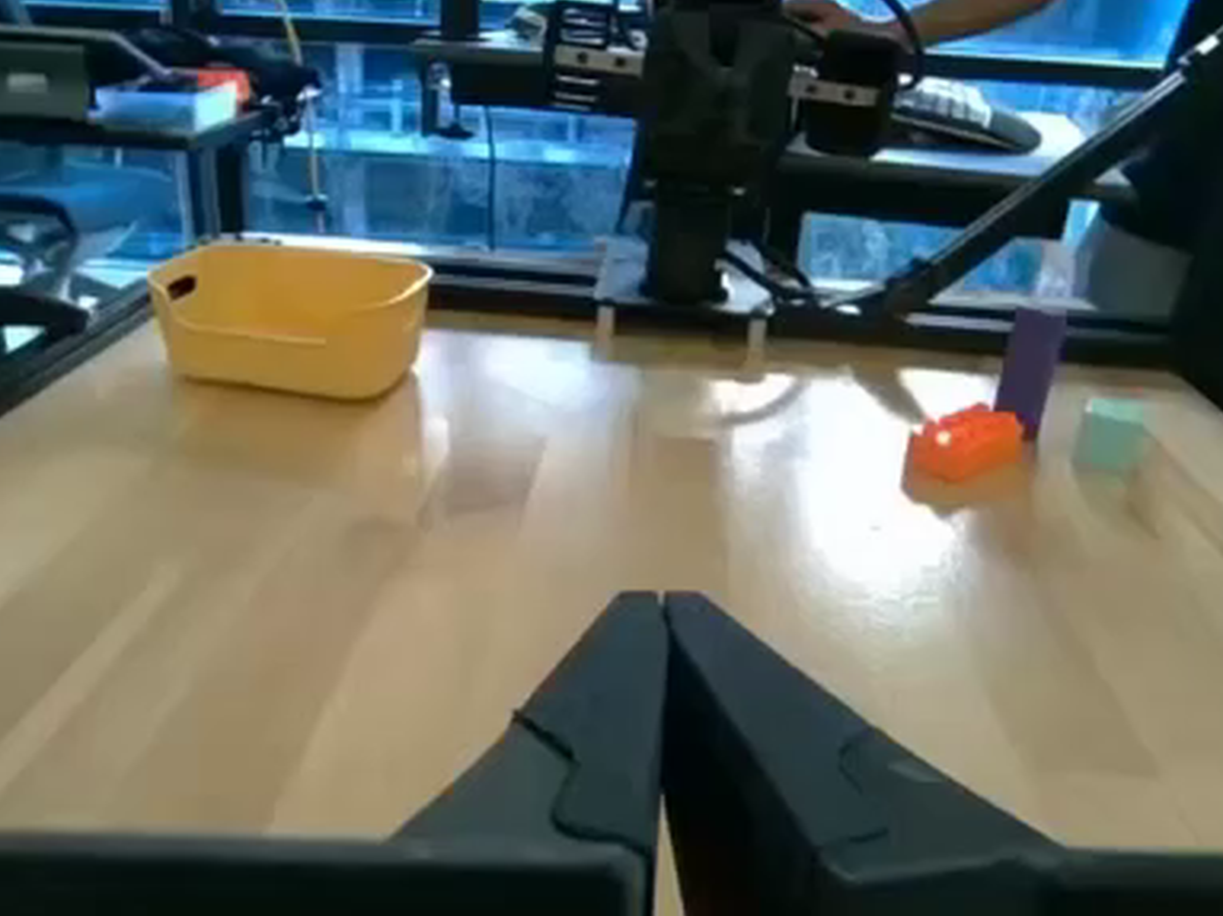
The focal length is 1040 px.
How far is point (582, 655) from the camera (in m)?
0.087
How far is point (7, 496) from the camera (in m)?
0.481
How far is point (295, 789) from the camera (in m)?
0.330
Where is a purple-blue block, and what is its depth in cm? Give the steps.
Position in the image: (1042, 327)
Opposite edges: (1018, 417), (1043, 311)
Size in pixels = sqrt((1043 - 1018)^2 + (417 - 311)^2) = 109 px
Real size: about 6.2 cm
Depth = focal length * real size / size in pixels = 1040 * 6.2 / 109 = 59.2 cm
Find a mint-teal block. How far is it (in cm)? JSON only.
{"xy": [1112, 438], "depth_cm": 57.5}
